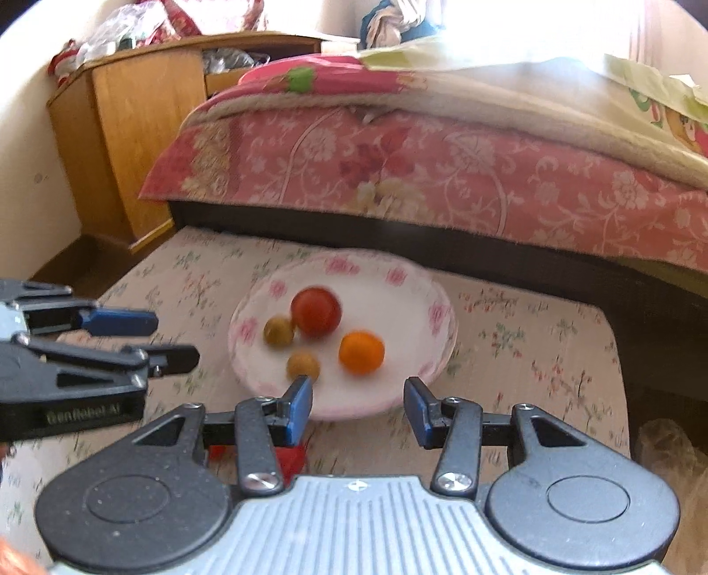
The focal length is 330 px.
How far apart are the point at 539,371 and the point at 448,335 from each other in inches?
3.48

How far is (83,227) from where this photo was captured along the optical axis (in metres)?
0.848

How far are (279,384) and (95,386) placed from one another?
148 mm

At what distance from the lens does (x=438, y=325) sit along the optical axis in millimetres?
254

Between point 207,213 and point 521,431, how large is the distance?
1.530 ft

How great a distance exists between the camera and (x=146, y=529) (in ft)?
0.119

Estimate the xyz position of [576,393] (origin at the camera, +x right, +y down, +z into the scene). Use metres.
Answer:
(0.176, 0.069, 0.215)

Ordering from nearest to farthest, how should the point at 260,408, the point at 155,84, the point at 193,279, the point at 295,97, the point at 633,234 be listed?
1. the point at 260,408
2. the point at 633,234
3. the point at 295,97
4. the point at 193,279
5. the point at 155,84

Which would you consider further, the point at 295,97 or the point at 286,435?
the point at 295,97

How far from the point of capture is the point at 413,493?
5.4cm

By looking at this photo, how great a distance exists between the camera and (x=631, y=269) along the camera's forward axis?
0.249 metres

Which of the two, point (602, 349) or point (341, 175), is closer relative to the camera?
point (602, 349)

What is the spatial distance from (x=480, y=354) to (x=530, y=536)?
0.231 m

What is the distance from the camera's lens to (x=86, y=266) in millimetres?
895

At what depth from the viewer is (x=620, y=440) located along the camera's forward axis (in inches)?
6.95

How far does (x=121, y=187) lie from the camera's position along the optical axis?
2.031 ft

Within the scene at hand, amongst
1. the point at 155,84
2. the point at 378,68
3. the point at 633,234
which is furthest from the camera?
the point at 155,84

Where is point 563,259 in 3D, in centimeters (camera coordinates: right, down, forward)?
(20.1, -4.7, 27.5)

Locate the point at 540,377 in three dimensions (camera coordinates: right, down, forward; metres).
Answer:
(0.148, 0.057, 0.232)

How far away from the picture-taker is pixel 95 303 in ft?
0.499

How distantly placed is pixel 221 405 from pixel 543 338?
0.278 m

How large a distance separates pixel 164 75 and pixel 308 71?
631 mm

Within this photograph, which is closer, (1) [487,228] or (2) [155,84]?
(1) [487,228]
